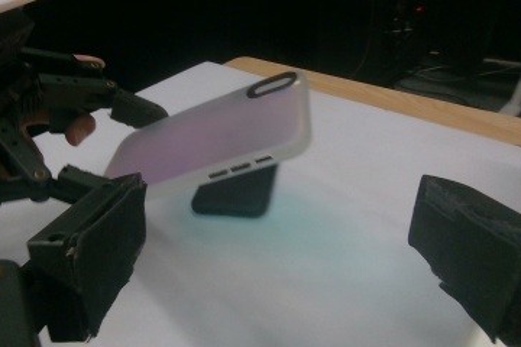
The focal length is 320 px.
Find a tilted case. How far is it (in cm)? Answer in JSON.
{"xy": [219, 140], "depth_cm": 17.3}
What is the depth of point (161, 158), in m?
0.189
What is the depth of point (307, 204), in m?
0.304
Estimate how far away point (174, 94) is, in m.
0.555
